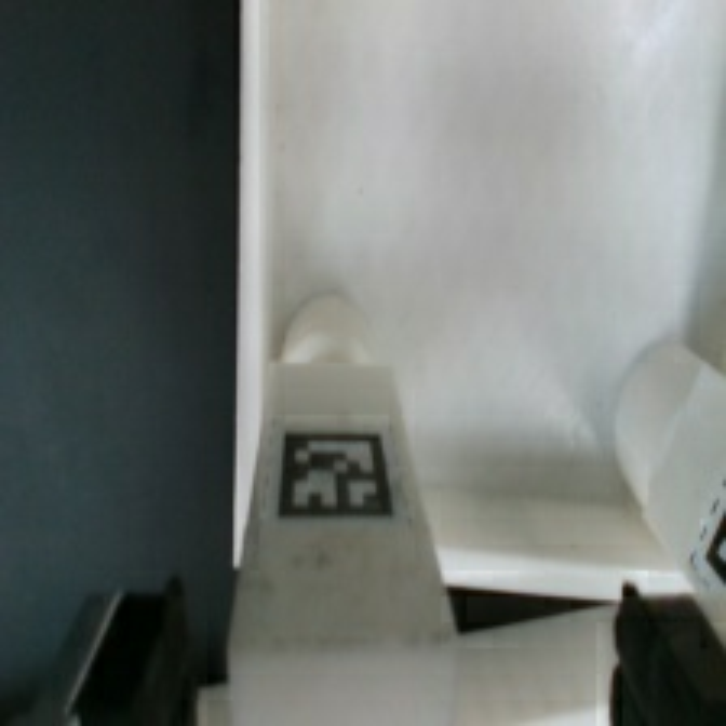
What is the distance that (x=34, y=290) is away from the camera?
0.523 ft

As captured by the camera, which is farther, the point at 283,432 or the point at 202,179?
the point at 202,179

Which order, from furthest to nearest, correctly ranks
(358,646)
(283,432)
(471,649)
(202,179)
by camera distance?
1. (471,649)
2. (202,179)
3. (283,432)
4. (358,646)

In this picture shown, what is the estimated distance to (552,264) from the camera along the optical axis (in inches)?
6.65

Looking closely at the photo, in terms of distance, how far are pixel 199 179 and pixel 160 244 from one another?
0.017 m

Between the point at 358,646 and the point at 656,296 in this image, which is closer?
the point at 358,646

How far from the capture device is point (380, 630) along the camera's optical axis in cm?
7.1

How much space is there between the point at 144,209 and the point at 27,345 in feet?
0.149

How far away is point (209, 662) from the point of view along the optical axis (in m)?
0.187

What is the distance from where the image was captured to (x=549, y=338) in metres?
0.173

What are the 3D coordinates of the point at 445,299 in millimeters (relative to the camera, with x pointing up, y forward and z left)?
(11, 168, -26)

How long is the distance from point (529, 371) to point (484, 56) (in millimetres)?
61

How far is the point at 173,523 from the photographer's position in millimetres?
176

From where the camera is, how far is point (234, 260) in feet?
0.533

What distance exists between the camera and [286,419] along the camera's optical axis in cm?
10.9

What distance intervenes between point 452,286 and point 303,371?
0.206 ft

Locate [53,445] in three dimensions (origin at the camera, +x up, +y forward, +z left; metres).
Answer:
(-0.016, 0.168, 0.103)

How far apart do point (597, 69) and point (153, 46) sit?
0.439 feet

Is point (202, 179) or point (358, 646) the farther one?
point (202, 179)

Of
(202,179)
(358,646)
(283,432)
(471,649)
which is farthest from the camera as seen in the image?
(471,649)

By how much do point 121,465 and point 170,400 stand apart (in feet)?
0.070

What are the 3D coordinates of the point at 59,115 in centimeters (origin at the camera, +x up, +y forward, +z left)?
(4.0, 15.1, 9.1)

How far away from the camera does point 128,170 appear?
155 millimetres
